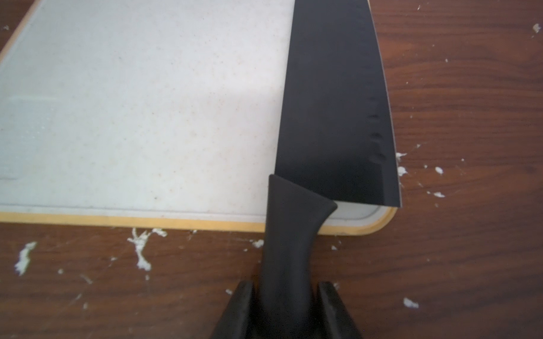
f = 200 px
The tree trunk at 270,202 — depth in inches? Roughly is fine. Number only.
not in this picture
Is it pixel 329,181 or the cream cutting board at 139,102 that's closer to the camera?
pixel 329,181
